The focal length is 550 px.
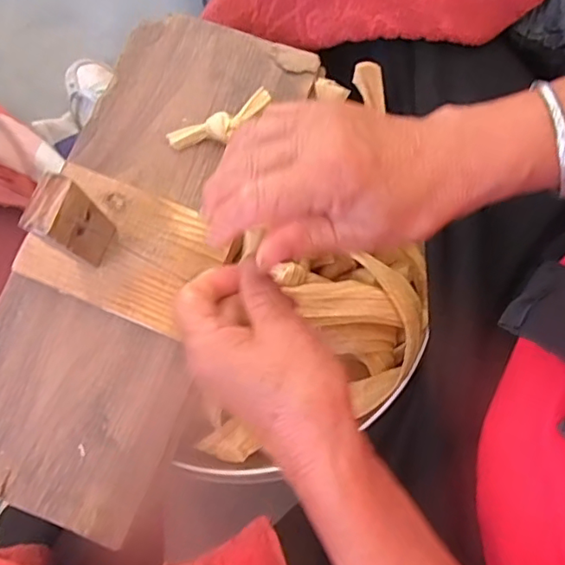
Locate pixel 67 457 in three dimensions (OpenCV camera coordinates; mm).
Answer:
(-148, 120, 388)

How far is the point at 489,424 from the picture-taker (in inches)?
12.75

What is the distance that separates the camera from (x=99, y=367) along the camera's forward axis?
40.0 centimetres

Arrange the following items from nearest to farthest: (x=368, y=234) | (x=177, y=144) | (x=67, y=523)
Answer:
(x=368, y=234) → (x=67, y=523) → (x=177, y=144)

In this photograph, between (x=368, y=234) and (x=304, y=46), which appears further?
(x=304, y=46)

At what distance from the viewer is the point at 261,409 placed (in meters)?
0.268

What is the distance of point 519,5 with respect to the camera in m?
0.396

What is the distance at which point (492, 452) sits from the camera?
32.0 cm

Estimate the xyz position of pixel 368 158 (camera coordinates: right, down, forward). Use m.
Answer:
(0.040, -0.058, 0.257)

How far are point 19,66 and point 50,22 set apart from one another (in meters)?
0.084

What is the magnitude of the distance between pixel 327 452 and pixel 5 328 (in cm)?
27.3

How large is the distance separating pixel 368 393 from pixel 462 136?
0.207 meters

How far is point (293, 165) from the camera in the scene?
0.262 metres

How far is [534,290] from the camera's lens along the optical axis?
0.287 meters

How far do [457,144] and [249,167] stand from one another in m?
0.106

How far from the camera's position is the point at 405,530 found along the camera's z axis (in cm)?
26.8

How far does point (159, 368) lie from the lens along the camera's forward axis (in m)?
0.390

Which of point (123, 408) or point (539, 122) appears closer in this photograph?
point (539, 122)

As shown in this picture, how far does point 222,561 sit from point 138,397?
0.121 m

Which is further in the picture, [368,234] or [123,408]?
[123,408]

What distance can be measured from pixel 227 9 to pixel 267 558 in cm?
44.8

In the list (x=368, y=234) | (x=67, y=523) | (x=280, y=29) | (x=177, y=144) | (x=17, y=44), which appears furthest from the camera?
(x=17, y=44)

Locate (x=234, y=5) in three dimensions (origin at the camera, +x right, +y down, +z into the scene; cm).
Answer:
(-4.2, -24.7, 48.9)
